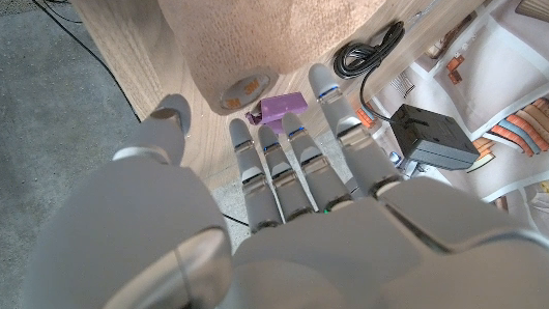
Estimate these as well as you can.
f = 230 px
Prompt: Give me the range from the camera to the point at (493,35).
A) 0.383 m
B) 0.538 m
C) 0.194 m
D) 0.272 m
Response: B)

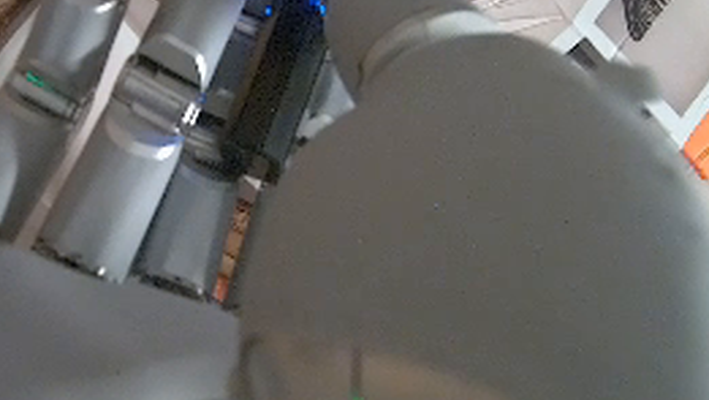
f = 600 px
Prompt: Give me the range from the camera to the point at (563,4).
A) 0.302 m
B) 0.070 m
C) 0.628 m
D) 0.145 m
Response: C)

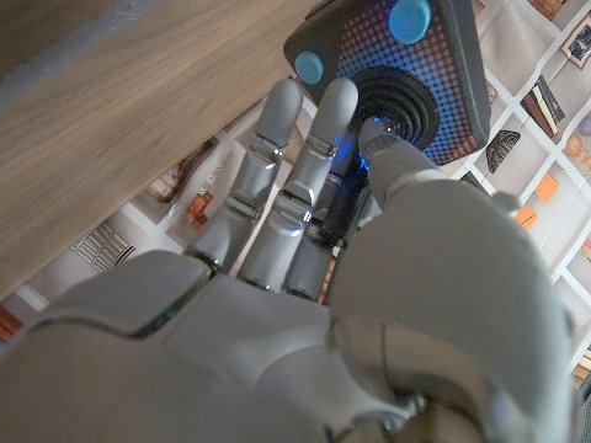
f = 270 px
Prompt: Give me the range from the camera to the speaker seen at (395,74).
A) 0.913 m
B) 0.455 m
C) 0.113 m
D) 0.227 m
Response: C)

